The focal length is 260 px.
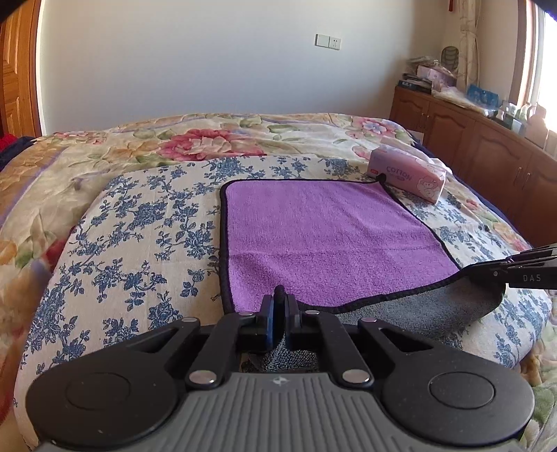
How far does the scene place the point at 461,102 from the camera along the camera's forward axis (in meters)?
1.014

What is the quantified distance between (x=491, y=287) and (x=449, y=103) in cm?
141.4

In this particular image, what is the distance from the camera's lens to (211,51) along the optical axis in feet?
3.794

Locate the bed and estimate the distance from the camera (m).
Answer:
[139,223], 0.289 m

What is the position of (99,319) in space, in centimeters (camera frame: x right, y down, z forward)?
(-15.4, 6.7, 17.3)

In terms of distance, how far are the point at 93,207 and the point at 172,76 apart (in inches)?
51.93

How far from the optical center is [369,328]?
8.6 cm

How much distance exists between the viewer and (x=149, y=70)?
3.676ft

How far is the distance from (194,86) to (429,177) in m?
1.406

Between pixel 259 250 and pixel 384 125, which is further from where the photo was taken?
pixel 384 125

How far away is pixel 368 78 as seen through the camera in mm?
1438

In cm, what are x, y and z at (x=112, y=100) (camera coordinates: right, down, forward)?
(-102.0, -85.2, 115.3)

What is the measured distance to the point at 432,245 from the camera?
0.984 ft

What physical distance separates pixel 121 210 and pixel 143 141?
402 millimetres

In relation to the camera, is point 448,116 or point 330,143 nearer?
point 330,143

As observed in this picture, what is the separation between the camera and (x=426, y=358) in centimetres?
6.2

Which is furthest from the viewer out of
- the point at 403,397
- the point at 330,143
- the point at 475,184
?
the point at 475,184

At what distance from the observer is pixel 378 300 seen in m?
0.214
